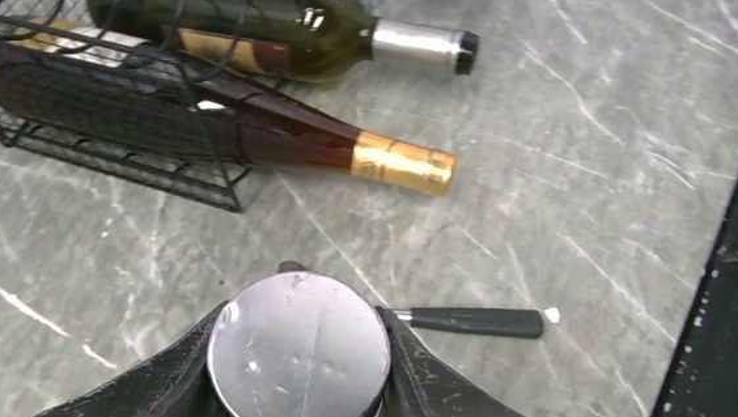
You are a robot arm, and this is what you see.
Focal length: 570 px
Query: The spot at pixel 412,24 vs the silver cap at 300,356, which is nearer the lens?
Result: The silver cap at 300,356
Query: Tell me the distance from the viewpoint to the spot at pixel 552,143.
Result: Approximately 0.430 meters
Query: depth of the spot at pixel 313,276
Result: Approximately 0.107 meters
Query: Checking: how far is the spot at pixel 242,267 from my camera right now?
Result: Approximately 0.373 meters
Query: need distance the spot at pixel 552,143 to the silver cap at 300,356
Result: Approximately 0.371 meters
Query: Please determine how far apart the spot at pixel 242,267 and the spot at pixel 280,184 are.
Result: Approximately 0.069 meters
